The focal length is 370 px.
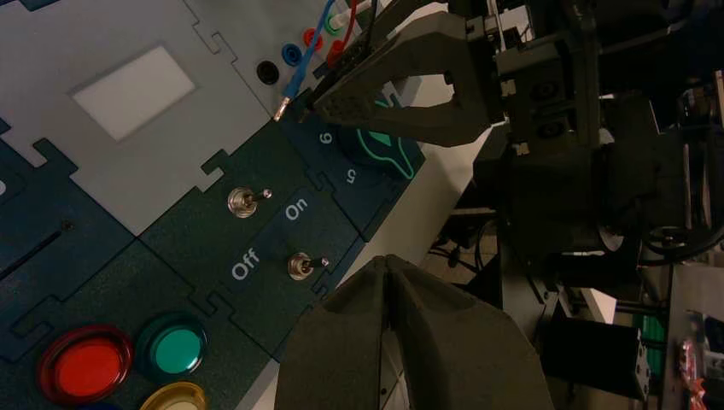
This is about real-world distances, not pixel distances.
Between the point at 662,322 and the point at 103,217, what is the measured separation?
9.870 ft

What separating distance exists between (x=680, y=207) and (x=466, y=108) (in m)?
0.276

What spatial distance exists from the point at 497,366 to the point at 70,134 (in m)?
0.184

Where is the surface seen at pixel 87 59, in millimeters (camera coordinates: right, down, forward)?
(-121, -66, 162)

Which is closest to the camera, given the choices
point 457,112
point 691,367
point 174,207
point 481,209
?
point 457,112

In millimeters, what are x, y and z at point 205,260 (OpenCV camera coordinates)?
(-81, 27, 192)

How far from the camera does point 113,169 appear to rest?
16.6 centimetres

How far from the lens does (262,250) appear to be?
214 millimetres

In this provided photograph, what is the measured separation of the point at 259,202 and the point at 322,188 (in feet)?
0.153

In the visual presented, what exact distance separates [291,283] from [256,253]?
3.0cm

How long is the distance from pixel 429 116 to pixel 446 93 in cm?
20.8

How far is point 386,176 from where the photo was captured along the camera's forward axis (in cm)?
28.6

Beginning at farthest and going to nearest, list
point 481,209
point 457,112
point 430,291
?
point 481,209 > point 457,112 > point 430,291

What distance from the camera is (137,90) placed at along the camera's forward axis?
175mm

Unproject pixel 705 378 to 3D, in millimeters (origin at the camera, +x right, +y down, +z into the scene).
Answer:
(2033, 1012, 2170)

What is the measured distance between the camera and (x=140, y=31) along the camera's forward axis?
176mm

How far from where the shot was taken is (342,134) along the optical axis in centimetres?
25.2

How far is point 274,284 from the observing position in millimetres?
218

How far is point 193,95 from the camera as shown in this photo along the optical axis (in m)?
0.192

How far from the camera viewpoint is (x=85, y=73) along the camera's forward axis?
6.36 inches

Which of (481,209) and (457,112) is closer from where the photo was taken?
(457,112)

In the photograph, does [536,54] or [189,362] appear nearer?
[536,54]

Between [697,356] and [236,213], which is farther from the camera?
[697,356]
